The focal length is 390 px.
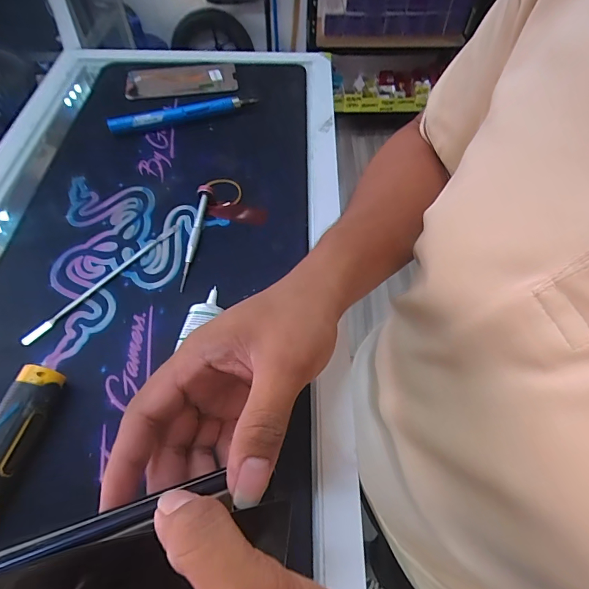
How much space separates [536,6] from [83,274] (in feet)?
1.241

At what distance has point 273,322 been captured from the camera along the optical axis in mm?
204

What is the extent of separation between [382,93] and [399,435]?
2.217 meters

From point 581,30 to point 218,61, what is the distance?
0.511m

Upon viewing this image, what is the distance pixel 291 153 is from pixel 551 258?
0.355 metres

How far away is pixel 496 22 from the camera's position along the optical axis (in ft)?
0.813

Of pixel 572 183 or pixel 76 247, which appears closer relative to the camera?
pixel 572 183

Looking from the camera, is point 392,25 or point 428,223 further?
point 392,25

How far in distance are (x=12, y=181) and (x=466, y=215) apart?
1.593ft

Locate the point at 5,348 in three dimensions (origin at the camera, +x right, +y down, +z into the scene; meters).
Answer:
(-0.233, 0.044, 0.313)

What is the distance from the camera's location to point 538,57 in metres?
0.197

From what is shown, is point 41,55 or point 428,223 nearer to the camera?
point 428,223

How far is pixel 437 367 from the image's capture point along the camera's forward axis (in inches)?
9.51

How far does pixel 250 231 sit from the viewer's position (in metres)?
0.398

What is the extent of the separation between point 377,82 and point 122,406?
223.0cm

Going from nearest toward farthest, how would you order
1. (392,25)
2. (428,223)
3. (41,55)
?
1. (428,223)
2. (41,55)
3. (392,25)

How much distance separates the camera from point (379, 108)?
2.150 m

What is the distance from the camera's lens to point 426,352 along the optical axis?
25.5 centimetres

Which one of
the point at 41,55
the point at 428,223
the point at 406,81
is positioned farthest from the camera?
the point at 406,81

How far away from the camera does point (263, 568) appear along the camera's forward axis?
0.136m

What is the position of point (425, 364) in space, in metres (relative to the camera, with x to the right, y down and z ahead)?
(0.086, 0.046, 0.256)

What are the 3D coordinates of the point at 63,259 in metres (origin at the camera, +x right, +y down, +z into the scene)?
(-0.217, -0.032, 0.364)

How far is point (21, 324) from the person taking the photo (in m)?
0.325
